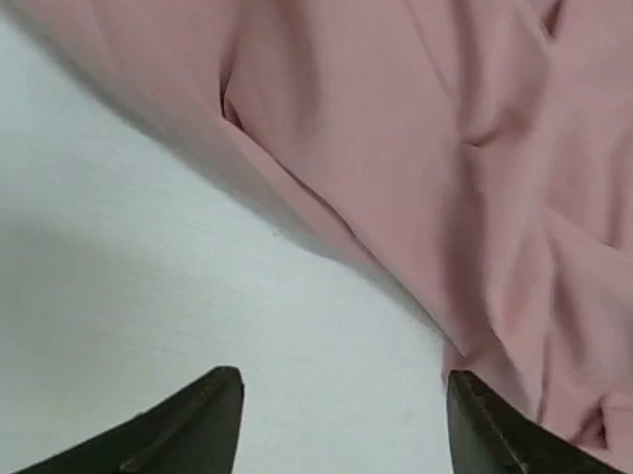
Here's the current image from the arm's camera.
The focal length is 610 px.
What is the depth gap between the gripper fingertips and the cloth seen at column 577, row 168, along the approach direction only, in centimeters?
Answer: 24.5 cm from the fingertips.
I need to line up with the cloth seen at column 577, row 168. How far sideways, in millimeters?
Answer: 144 mm right, more or less.
